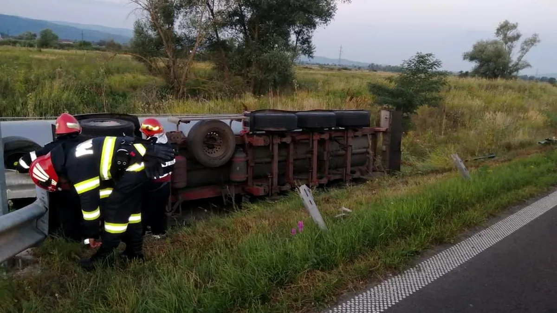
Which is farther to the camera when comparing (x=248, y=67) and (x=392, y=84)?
(x=248, y=67)

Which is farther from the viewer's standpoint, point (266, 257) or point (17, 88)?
point (17, 88)

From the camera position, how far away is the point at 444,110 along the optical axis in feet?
53.4

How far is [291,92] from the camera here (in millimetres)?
17453

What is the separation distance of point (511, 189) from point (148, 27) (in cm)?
1512

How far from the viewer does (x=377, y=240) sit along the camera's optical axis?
410 centimetres

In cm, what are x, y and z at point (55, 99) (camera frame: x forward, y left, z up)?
(1092, 545, 138)

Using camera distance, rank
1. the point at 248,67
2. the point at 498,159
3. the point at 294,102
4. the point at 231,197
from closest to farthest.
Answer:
the point at 231,197, the point at 498,159, the point at 294,102, the point at 248,67

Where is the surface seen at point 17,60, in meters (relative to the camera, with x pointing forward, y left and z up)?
(20.44, 11.93, 4.38)

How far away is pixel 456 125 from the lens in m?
15.7

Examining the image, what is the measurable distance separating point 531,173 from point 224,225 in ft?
18.1

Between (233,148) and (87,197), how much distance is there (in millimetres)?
3334

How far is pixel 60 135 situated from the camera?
4.09m

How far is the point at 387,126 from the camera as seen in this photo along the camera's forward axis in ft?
30.2

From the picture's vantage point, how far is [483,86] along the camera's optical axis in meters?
27.1

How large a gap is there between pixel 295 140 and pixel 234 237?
3.46m

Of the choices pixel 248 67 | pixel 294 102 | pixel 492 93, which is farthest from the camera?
pixel 492 93

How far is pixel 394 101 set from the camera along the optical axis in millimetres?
12031

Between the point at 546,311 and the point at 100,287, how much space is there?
319cm

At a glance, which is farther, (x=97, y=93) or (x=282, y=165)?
(x=97, y=93)

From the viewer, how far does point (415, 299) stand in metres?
3.24

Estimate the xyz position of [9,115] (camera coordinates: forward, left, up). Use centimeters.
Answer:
(1046, 631, 97)

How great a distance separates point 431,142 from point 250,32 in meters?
9.98
